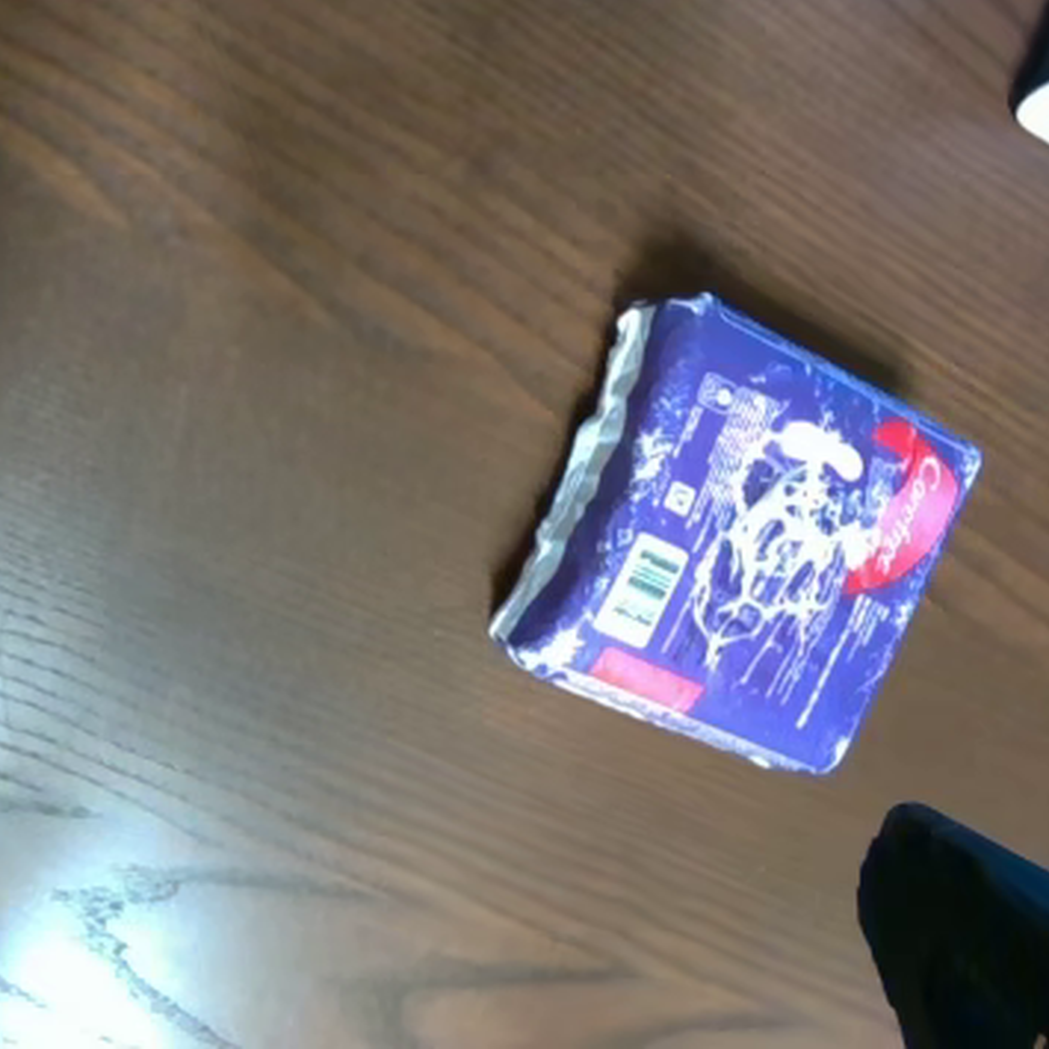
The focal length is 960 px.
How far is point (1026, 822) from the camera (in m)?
0.418
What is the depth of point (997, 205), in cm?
37.3
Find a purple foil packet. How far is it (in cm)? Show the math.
Position in the image: (763, 486)
Edge pixels: (651, 721), (813, 360)
Apparent size = √((813 − 651)² + (721 − 360)²) = 396 px
Physical size ≈ 12.5 cm
Distance from the camera = focal length × physical size ÷ apparent size = 960 × 12.5 ÷ 396 = 30.3 cm
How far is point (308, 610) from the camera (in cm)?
33.0
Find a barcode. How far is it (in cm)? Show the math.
Position in the image: (639, 595)
Edge pixels: (618, 637), (666, 542)
Apparent size = √((666 − 618)² + (637 − 542)²) = 106 px
Physical size ≈ 3.3 cm
Distance from the camera = focal length × physical size ÷ apparent size = 960 × 3.3 ÷ 106 = 29.9 cm
